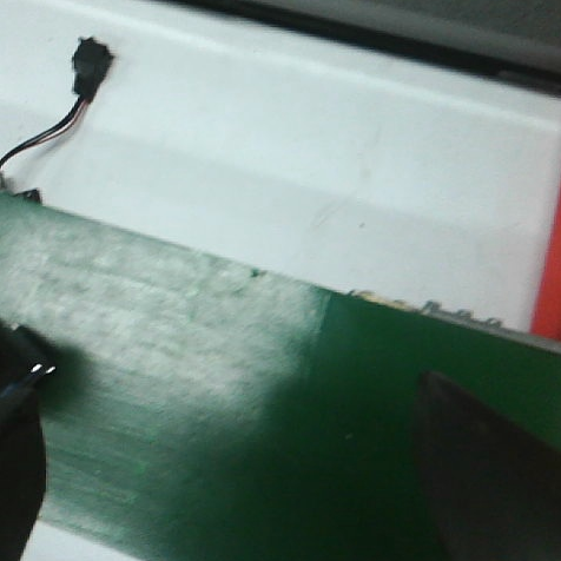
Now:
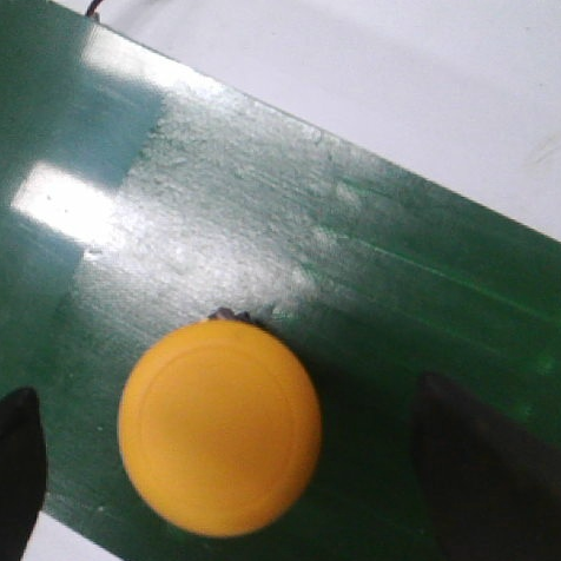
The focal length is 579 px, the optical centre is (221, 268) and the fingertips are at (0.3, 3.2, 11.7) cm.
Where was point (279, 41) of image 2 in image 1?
[133, 171]
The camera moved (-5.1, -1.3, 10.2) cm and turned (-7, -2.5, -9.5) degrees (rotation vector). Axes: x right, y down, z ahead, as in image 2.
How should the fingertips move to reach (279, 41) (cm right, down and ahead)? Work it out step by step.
Match in image 1: (133, 171)
Lens distortion: small
With the camera's turn undone = (133, 171) rotated by (7, 2.5, 9.5) degrees = (180, 86)
Shift in x = 180 - 279 = -99 px
Pixels from centre = 180 - 221 = -41 px
Depth = (focal length × move right - pixels from centre × move ahead) / shift = (579 × (-5.1) - (-41) × 10.2) / (-99) = (-2952.9 - (-418.2)) / (-99) = -2534.7 / (-99) = 25.6 cm
Right of the camera = (x - centre x) × depth / focal length = (279 - 221) × 25.6 / 579 = 2.6 cm
Down from the camera = (y - centre y) × depth / focal length = (41 - 268) × 25.6 / 579 = -10.0 cm
Offset = (right, down, depth) - fingertips = (2.6, -10.0, 25.6) - (0.3, 3.2, 11.7) = (2.3, -13.2, 13.9) cm
Between the fingers? no
